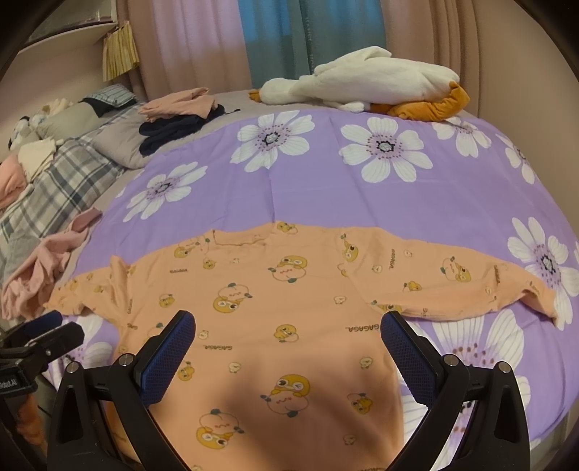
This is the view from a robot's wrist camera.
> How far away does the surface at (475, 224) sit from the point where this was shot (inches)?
roughly 11.6 inches
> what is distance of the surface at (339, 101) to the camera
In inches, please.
roughly 24.2 inches
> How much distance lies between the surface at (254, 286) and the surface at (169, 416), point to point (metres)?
roughly 0.193 metres
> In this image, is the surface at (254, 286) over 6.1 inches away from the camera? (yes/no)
yes
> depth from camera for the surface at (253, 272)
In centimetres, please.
roughly 28.8 centimetres
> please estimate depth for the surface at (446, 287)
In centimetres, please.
roughly 22.3 centimetres
